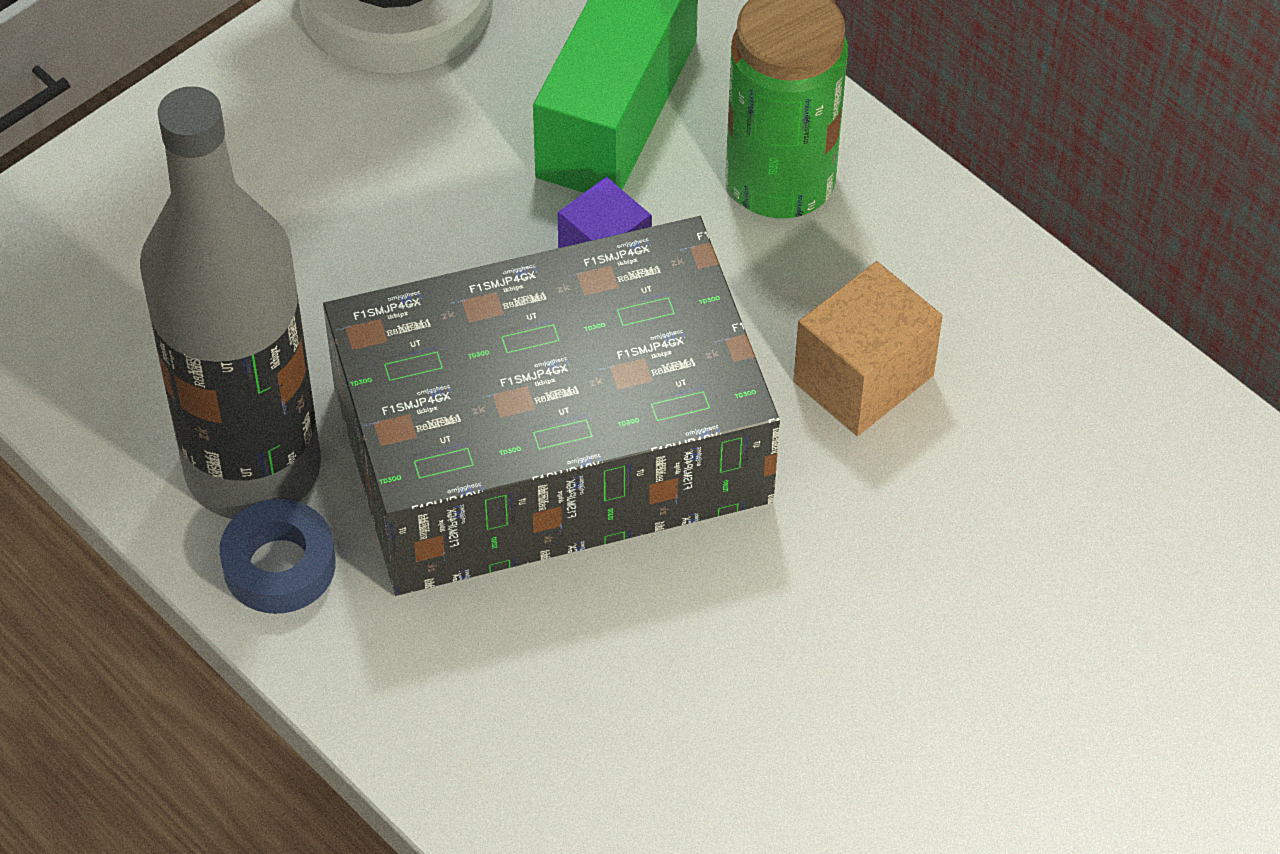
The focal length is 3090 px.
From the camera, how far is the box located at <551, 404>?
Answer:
1.63 m.
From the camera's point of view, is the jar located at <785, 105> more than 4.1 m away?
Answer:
Nope.
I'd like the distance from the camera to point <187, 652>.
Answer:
2.61 m.
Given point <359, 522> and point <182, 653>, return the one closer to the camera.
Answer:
Point <359, 522>.
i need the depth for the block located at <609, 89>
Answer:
1.77 m.
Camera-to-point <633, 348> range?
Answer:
1.65 m.
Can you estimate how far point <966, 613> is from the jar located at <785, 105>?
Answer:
0.30 m.
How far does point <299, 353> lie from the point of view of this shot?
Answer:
1.60 m.
